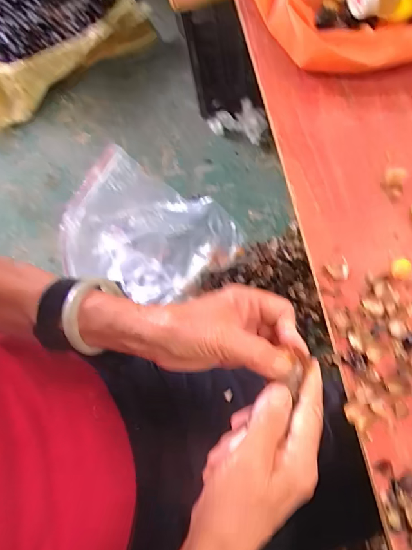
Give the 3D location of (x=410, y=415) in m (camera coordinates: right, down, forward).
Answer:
(0.184, 0.125, 0.325)

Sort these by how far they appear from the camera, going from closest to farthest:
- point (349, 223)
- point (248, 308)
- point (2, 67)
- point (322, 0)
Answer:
1. point (248, 308)
2. point (349, 223)
3. point (322, 0)
4. point (2, 67)

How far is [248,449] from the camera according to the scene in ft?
0.784

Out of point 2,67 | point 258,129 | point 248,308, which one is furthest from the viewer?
point 2,67

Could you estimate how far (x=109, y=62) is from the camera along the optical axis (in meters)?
1.001

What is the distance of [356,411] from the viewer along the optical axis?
0.327 m

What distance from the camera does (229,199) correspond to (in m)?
0.882

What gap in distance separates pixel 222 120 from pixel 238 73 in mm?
121

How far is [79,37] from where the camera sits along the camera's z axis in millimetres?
1004

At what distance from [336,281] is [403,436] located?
15.3cm

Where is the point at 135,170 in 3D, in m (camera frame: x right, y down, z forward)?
(-0.121, -0.188, 0.750)

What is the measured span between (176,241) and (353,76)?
16.37 inches

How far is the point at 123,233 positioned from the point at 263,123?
392mm

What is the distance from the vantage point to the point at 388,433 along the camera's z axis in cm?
32.0

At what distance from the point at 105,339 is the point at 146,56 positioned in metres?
0.851

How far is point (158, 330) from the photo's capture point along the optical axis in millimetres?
299

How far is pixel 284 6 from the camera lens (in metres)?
0.463

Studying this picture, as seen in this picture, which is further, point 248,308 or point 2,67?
point 2,67

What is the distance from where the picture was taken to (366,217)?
395 millimetres

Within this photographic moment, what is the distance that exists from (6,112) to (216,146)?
1.620 feet

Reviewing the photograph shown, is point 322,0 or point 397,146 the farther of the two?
point 322,0

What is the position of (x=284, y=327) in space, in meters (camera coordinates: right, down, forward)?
(0.063, 0.041, 0.299)

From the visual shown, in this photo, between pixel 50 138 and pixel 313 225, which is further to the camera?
pixel 50 138
